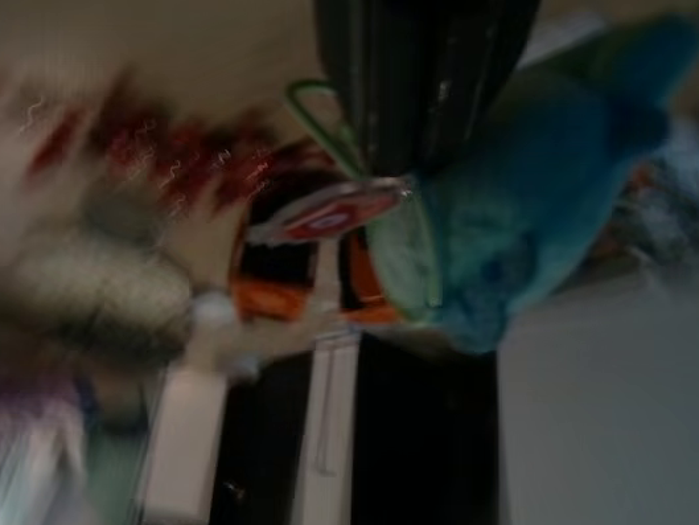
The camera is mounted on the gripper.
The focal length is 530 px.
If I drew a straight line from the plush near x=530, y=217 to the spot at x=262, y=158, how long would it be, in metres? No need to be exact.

Best guess: 0.33 metres.

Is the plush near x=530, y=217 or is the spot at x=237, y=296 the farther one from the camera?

The spot at x=237, y=296 is more distant.

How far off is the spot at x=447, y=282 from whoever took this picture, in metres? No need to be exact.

Somewhere near 0.10 metres.

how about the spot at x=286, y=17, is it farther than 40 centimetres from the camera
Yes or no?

No

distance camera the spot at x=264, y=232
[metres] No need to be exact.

The camera is 0.13 metres from the spot at x=264, y=232.

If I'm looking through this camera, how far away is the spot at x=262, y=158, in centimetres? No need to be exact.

Its depth is about 40 centimetres.

